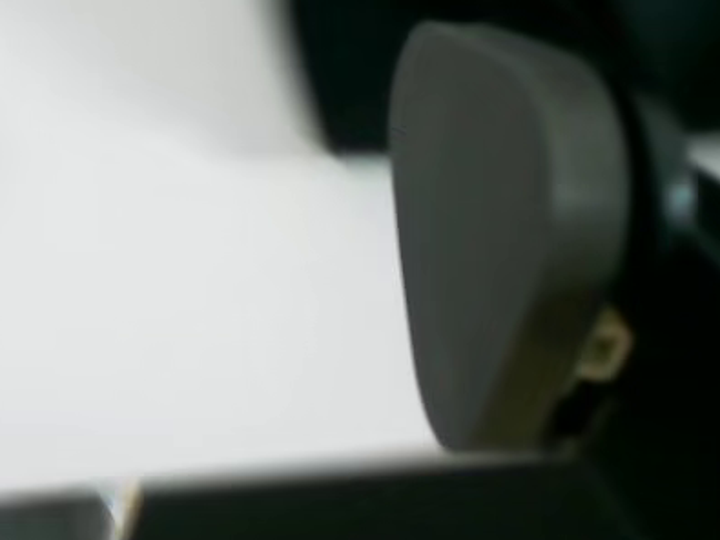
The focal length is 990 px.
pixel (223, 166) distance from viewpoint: 21.1 cm.
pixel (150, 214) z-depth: 21.8 cm.
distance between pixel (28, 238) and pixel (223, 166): 5.2 cm.
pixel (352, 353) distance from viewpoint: 22.6 cm.
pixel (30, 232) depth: 22.3 cm.
